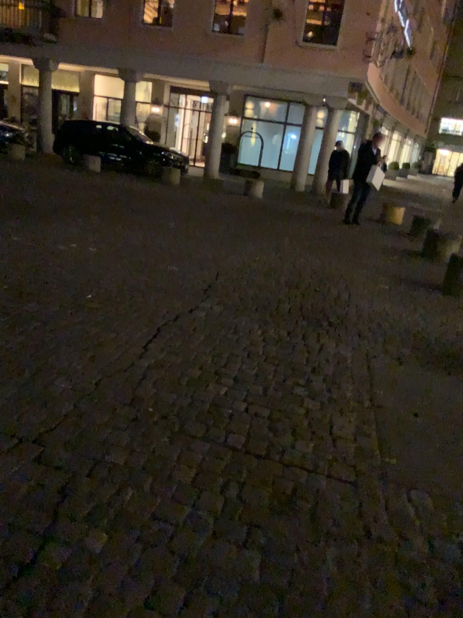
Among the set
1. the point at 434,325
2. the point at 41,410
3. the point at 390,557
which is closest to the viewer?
the point at 390,557

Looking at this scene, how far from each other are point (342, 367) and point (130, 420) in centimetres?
144

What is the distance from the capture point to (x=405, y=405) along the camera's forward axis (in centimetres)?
272

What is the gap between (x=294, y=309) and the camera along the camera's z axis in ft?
13.3

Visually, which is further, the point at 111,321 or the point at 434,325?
the point at 434,325

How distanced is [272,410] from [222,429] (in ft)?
1.10

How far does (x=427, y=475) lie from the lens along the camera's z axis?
212 centimetres

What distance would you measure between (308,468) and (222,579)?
0.70 metres

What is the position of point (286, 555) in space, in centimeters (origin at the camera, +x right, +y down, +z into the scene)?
(17, 78, 158)

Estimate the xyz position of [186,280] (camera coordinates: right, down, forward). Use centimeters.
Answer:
(-38, -19, 436)

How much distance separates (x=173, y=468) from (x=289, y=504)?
443 mm

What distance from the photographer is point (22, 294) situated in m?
3.41

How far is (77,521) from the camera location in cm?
157

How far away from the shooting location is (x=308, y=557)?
1587 mm

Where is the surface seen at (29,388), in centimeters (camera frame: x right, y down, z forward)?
(-90, 39, 228)

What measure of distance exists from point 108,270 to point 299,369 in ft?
6.74

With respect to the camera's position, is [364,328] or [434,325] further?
[434,325]

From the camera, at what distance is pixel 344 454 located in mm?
2182

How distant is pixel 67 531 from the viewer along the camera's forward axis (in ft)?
5.02

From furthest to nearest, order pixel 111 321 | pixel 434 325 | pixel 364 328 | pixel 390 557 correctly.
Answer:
1. pixel 434 325
2. pixel 364 328
3. pixel 111 321
4. pixel 390 557

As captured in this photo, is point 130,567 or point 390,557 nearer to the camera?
point 130,567

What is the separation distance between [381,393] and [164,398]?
1228 millimetres

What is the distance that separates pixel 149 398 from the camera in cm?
237
